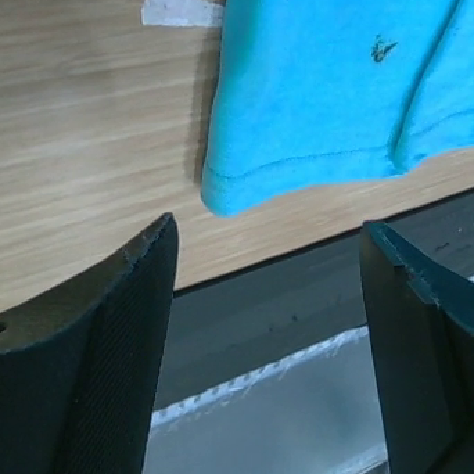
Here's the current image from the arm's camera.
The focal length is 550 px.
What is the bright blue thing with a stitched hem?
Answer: A cloth, probably a towel
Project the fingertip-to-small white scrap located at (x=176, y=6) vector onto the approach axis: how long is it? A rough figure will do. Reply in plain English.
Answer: The small white scrap located at (x=176, y=6): 2 in.
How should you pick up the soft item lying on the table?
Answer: Pinch a fold or edge of the fabric between your fingers and lift it gently.
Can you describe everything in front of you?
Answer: A bright blue cloth with a dark mark on it lies on a light wood-grain surface, near a small whitish strip. Below the surface's dark edge is a grey area with a pale, bumpy strip along it. My two dark gripper fingers reach in from the bottom corners.
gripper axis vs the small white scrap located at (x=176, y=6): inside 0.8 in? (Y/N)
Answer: N
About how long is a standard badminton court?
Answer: About 13.4 metres
